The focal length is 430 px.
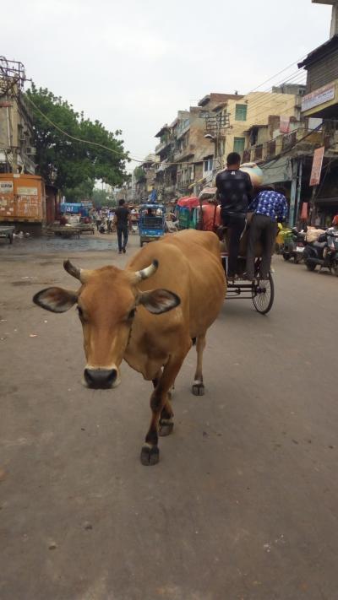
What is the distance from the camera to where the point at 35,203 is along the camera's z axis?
24.7 m

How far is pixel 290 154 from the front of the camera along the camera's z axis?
23.8m

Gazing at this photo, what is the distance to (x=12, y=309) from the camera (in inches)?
305

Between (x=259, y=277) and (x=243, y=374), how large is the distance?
2936mm

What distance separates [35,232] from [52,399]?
24.6 metres

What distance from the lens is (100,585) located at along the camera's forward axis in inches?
80.2

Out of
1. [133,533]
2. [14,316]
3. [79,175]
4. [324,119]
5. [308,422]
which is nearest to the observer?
[133,533]

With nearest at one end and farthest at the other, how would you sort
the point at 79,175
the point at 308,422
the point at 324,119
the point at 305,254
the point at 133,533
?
the point at 133,533 → the point at 308,422 → the point at 305,254 → the point at 324,119 → the point at 79,175

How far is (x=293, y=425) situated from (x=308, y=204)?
77.7 ft

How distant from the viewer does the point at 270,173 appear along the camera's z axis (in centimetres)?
2717

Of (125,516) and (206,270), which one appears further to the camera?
(206,270)

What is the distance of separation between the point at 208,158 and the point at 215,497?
46901mm

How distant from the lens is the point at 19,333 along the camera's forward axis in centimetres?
624

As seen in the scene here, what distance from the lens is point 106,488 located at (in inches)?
108

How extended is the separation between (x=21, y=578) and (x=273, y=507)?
145 cm

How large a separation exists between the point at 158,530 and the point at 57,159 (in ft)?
132

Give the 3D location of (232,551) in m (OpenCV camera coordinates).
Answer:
(0.33, 1.32, 2.25)

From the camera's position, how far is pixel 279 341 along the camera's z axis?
6.14 m

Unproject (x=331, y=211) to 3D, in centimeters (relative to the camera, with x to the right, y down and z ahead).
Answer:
(915, -499, 2420)

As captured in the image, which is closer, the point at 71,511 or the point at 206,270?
the point at 71,511

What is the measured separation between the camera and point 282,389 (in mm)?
4430

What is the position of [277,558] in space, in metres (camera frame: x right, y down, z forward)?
(0.56, 1.34, 2.23)

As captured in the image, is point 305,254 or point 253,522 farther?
point 305,254
